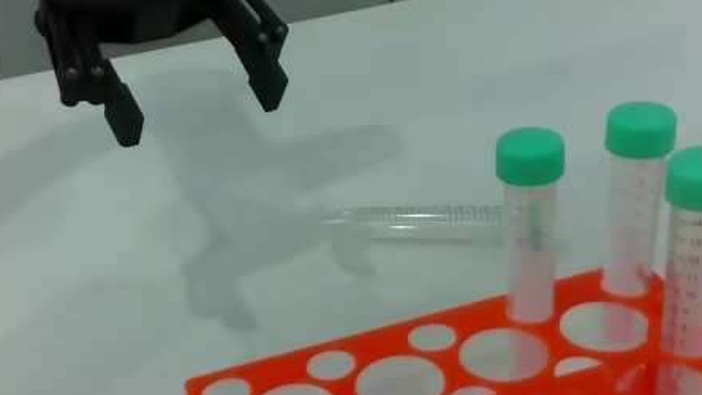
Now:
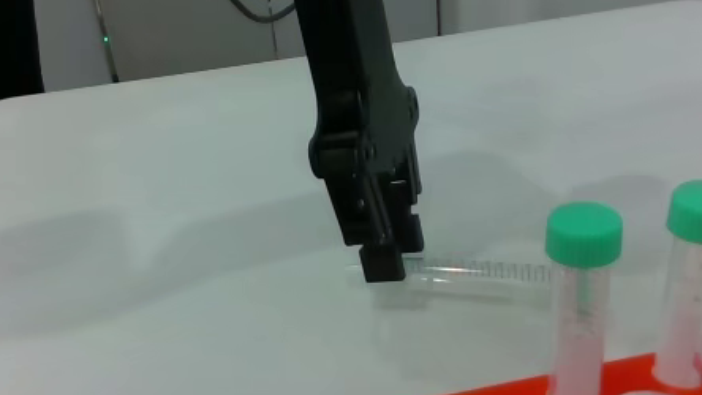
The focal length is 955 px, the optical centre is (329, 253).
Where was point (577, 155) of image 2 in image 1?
[529, 108]
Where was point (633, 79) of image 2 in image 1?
[579, 35]
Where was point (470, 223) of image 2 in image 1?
[430, 176]
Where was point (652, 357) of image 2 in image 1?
[600, 272]
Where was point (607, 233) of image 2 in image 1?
[552, 152]
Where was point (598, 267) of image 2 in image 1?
[545, 185]
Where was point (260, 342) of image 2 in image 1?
[237, 295]
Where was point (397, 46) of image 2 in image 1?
[352, 16]
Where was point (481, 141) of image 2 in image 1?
[437, 100]
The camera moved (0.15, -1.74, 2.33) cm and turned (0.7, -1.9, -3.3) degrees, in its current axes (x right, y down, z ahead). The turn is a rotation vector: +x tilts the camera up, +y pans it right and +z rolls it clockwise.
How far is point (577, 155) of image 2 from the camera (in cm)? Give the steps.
In image 1: (529, 108)
Lens distortion: small
Corrected for the turn = (529, 108) rotated by (-0.7, 1.9, 3.3) degrees = (570, 132)
Shift in y = 132 - 155 = -23 px
Pixels from centre = 132 - 253 = -121 px
Depth = (focal length · move down - pixels from centre · move ahead) / shift = (955 · (-1.74) - (-121) · 2.33) / (-23) = (-1661.7 - (-281.93)) / (-23) = -1379.77 / (-23) = 60.0 cm
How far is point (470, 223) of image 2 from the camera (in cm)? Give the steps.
In image 1: (430, 176)
Lens distortion: small
Corrected for the turn = (430, 176) rotated by (-0.7, 1.9, 3.3) degrees = (466, 194)
Shift in y = 194 - 223 = -29 px
Pixels from centre = 194 - 253 = -59 px
Depth = (focal length · move down - pixels from centre · move ahead) / shift = (955 · (-1.74) - (-59) · 2.33) / (-29) = (-1661.7 - (-137.47)) / (-29) = -1524.23 / (-29) = 52.6 cm
